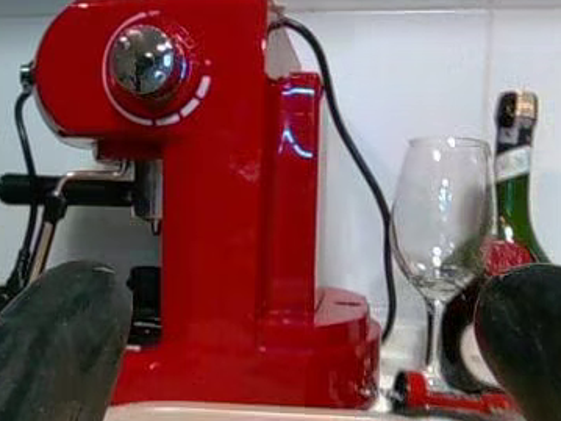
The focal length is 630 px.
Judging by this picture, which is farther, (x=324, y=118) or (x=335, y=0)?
(x=335, y=0)

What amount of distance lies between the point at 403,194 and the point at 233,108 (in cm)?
14.8

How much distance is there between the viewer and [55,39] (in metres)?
0.439

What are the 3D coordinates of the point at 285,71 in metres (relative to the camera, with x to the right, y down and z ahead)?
(0.003, -0.098, 0.456)

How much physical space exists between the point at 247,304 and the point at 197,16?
190 millimetres

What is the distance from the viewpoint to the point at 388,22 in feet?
1.985

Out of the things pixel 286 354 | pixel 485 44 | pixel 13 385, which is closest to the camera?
pixel 13 385

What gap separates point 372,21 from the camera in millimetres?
607

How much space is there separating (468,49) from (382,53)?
0.077 meters

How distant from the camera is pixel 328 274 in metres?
0.591

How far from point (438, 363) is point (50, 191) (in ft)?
1.097

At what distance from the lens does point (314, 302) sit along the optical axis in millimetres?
443

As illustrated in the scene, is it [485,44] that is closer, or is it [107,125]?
[107,125]

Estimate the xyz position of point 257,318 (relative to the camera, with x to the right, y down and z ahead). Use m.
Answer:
(-0.016, 0.071, 0.415)

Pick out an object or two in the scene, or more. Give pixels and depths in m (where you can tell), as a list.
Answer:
- stemmed wine glass [443,227]
- shiny red coffee machine [200,188]: 0.419 m
- dark green bottle [519,188]: 0.502 m

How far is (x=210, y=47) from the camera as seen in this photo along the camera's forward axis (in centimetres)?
41.7

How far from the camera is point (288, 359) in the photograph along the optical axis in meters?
0.406

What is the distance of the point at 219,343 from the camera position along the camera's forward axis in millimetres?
414
